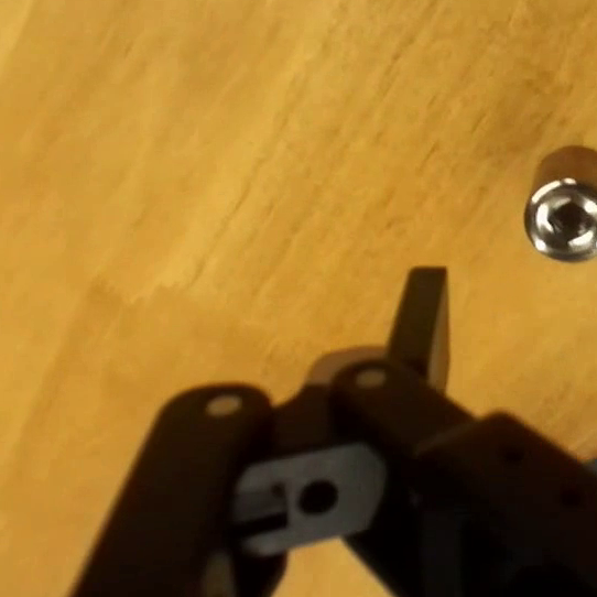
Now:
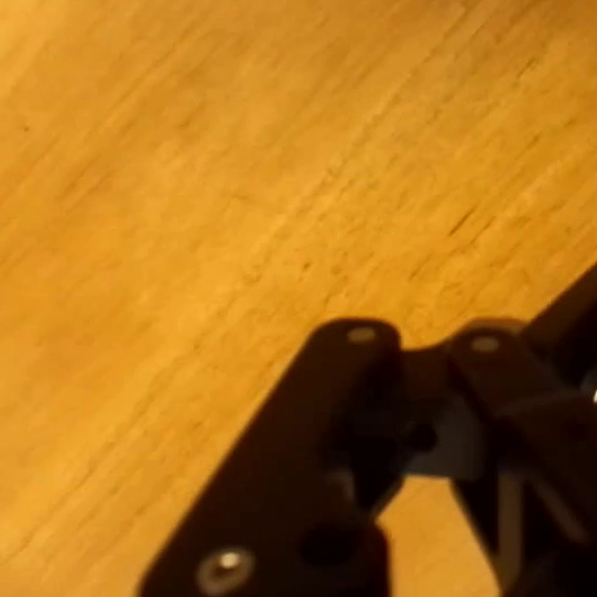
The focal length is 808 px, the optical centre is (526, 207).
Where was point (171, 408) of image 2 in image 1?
[309, 115]
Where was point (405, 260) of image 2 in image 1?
out of view
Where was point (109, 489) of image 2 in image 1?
[264, 207]
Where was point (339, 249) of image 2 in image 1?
out of view
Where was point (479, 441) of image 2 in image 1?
on the gripper
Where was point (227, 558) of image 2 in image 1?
on the gripper
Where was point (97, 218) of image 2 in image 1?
out of view
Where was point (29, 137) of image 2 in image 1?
out of view
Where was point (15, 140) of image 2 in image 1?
out of view
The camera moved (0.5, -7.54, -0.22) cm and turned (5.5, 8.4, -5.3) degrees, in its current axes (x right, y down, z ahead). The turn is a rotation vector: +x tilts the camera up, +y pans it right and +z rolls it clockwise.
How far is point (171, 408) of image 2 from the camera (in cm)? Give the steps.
Match in image 1: (309, 115)
Lens distortion: small
Corrected for the turn = (309, 115) rotated by (-5.5, -8.4, 5.3) degrees = (185, 164)
Disparity in y = 164 − 408 = -244 px
Pixels from centre = 164 − 207 = -43 px
Depth = (focal length × move down − pixels from centre × move ahead) / disparity = (808 × (-7.54) − (-43) × (-0.22)) / (-244) = (-6092.32 − 9.46) / (-244) = -6101.78 / (-244) = 25.0 cm
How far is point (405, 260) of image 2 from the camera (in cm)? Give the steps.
Match in image 1: out of view, so can't triangulate
Estimated depth ≈ 23.3 cm
